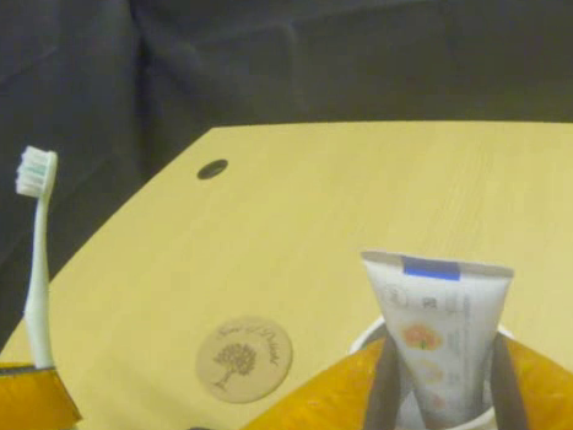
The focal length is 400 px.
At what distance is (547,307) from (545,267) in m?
0.043

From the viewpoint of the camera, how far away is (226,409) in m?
0.250

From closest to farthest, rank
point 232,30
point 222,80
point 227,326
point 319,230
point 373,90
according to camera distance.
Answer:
1. point 227,326
2. point 319,230
3. point 373,90
4. point 232,30
5. point 222,80

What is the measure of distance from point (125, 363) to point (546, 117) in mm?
588

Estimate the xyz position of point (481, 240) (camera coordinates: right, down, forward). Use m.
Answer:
(0.155, 0.023, 0.296)

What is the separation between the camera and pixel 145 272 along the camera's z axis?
1.370 feet

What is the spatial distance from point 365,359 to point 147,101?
3.284ft

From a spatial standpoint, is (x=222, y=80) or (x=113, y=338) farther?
(x=222, y=80)

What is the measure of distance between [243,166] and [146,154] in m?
0.555

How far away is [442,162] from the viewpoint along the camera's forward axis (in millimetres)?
409

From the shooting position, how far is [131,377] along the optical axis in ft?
0.992

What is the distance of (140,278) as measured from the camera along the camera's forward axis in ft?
1.348

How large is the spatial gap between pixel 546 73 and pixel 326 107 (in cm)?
36.5

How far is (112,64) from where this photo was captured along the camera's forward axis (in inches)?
36.68

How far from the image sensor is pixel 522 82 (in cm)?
43.9

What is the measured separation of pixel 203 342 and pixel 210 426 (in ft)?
0.276

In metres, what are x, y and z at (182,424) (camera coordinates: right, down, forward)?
(-0.092, 0.164, 0.251)

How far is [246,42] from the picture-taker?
27.69 inches

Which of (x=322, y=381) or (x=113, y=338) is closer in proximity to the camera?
(x=322, y=381)

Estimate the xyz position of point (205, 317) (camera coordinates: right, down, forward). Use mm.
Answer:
(-74, 95, 333)

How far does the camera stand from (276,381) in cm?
25.6

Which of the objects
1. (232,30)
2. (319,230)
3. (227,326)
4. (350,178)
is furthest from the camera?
(232,30)
